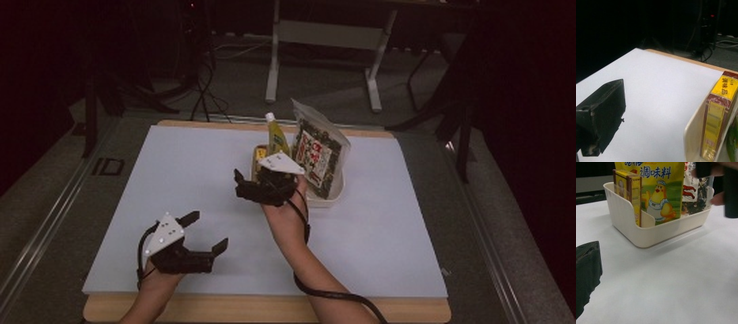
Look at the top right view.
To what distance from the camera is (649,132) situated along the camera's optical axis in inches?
10.35

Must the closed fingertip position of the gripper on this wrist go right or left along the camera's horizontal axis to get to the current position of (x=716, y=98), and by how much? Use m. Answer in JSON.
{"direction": "right", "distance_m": 0.041}

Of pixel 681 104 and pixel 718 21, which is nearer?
pixel 681 104

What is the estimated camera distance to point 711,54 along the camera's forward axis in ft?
5.390

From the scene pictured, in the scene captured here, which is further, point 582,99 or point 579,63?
point 579,63

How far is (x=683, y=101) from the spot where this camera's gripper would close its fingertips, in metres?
0.207

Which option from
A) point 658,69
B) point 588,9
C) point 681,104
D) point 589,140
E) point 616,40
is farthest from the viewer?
point 616,40

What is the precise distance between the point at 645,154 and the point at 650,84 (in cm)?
17.5

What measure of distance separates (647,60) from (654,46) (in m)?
1.103

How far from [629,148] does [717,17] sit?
4.724ft

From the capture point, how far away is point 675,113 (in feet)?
0.952

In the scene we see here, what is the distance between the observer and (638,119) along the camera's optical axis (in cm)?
29.0

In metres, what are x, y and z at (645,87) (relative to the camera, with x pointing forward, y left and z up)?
(0.362, 0.026, -0.016)

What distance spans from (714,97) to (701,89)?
195mm

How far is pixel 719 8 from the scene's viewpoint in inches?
49.84

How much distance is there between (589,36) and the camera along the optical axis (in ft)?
3.225

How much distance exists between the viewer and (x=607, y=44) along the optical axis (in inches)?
44.27

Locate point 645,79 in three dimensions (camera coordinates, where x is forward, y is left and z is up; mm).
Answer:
(384, 30, 3)

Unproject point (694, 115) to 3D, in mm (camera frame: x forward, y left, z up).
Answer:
(169, -44, -40)

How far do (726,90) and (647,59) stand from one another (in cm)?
34.2

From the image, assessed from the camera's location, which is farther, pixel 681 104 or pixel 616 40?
pixel 616 40

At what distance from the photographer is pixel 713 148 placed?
0.177 meters

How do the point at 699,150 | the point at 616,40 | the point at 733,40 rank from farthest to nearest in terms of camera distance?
the point at 733,40, the point at 616,40, the point at 699,150

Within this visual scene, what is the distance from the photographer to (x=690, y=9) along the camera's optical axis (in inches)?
50.52

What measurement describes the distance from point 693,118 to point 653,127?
123 mm

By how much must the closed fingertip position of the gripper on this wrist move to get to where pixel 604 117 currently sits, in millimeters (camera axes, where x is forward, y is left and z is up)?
(-41, 43, -11)

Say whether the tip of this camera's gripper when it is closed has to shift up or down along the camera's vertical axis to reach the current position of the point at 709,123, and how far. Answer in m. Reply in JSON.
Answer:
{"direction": "down", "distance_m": 0.040}
